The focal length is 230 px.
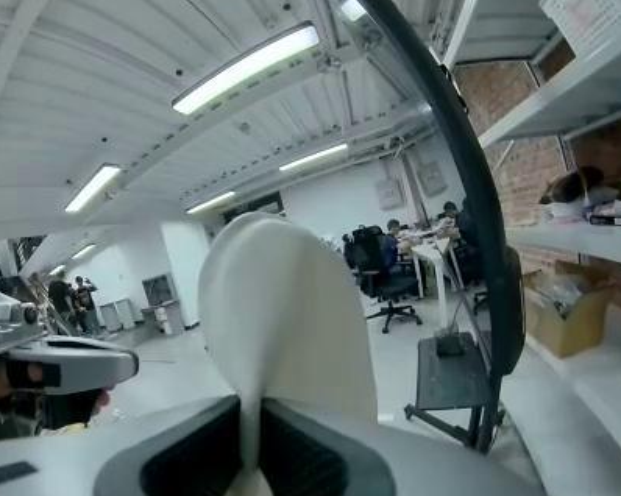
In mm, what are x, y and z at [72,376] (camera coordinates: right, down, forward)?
(-175, 94, 102)

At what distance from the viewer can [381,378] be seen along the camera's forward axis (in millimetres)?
1711

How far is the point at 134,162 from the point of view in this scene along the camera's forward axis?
254.5cm

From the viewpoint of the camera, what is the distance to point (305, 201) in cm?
549.5

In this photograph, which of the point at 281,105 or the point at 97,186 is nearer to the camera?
the point at 97,186

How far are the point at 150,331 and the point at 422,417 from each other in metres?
4.93

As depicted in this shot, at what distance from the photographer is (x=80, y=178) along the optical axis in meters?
2.13

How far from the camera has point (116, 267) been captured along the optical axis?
3.94 metres

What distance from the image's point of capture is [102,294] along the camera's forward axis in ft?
12.91

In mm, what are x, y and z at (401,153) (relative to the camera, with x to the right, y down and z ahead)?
(2124, -2164, 5390)

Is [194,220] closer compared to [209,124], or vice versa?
[209,124]

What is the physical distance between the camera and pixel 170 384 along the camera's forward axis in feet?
6.55

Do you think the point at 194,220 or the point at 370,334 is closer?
the point at 370,334

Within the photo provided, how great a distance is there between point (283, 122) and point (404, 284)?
2.67 meters

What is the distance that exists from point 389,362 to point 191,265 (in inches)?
161.69

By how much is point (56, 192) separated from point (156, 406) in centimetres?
307.0

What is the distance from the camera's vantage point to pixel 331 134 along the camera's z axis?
411.8cm
